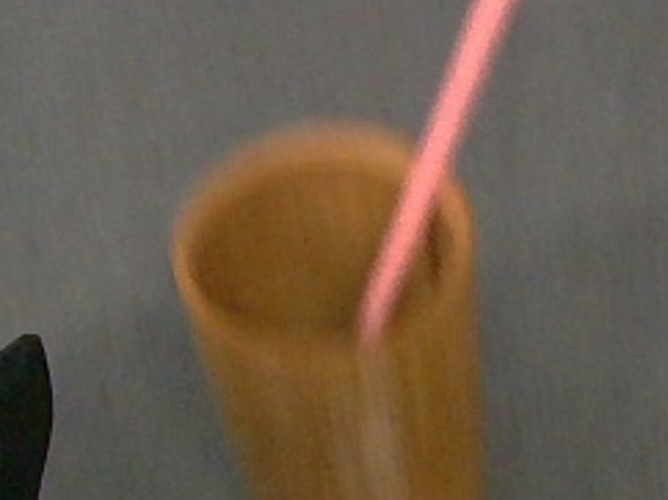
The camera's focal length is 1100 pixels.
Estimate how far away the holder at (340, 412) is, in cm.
28.8
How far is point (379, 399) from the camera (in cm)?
27.2
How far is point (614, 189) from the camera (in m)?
0.440
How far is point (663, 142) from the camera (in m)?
0.457
